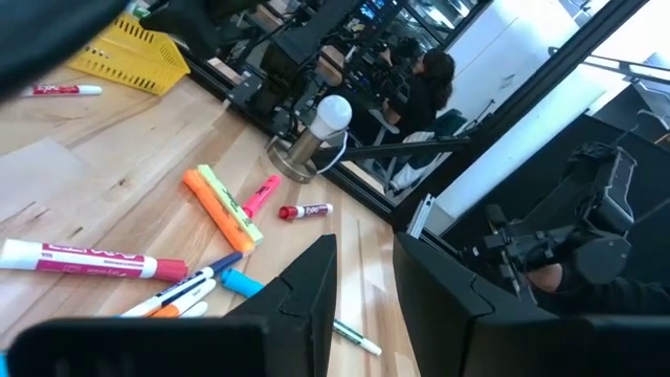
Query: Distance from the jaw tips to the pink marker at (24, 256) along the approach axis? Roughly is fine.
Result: 10 cm.
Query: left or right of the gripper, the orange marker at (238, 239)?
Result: Left.
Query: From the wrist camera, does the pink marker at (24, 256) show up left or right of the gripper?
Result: Left.
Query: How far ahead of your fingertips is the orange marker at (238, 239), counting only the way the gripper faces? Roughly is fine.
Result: 23 cm.
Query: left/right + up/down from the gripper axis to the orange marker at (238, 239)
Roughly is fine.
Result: Left: 12 cm, down: 12 cm.
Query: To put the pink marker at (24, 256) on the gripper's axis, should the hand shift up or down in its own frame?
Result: Down.
